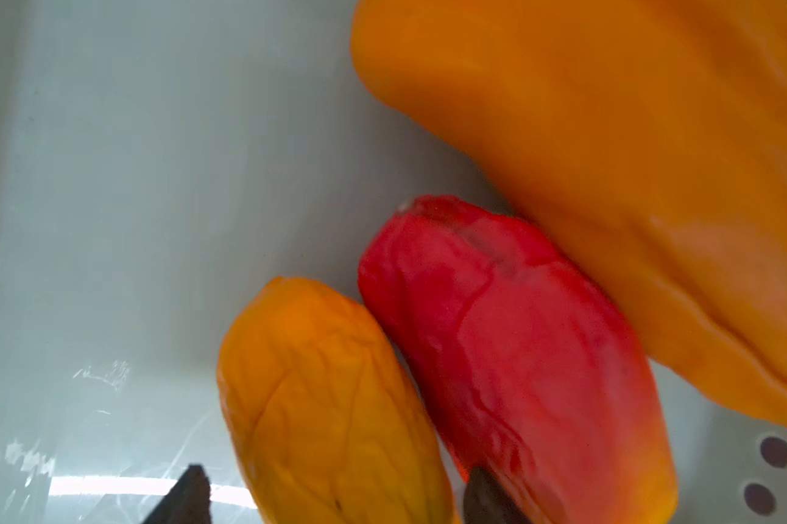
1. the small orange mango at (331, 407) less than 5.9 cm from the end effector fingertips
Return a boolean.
True
